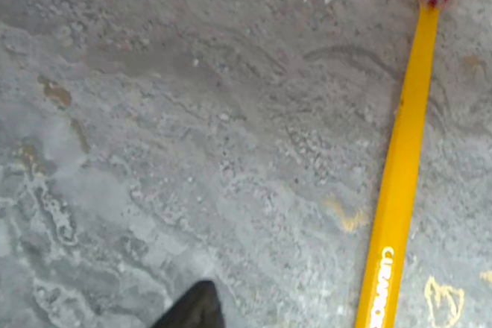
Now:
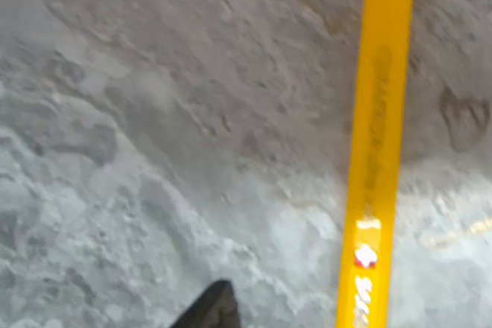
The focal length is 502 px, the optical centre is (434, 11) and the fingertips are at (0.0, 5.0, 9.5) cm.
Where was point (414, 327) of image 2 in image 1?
out of view
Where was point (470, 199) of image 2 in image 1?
out of view
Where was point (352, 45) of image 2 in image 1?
[363, 238]
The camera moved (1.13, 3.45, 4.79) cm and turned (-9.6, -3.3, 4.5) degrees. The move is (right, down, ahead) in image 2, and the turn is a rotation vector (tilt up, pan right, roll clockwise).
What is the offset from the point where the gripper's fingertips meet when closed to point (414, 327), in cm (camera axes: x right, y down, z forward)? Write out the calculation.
Match in image 1: out of view, so can't triangulate
Depth ≈ 13.8 cm
Right of the camera ≈ -0.5 cm
Down from the camera ≈ 8.1 cm
Offset = (right, down, depth) - fingertips = (-0.5, 8.1, 13.8) - (0.0, 5.0, 9.5) = (-0.5, 3.1, 4.3) cm
If I closed now, would that point be between the fingertips? no
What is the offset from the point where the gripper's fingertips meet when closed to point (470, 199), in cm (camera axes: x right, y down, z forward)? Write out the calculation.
Match in image 1: out of view, so can't triangulate
Depth ≈ 13.3 cm
Right of the camera ≈ 1.0 cm
Down from the camera ≈ 4.7 cm
Offset = (right, down, depth) - fingertips = (1.0, 4.7, 13.3) - (0.0, 5.0, 9.5) = (1.0, -0.3, 3.8) cm
If I closed now, would that point be between the fingertips? no
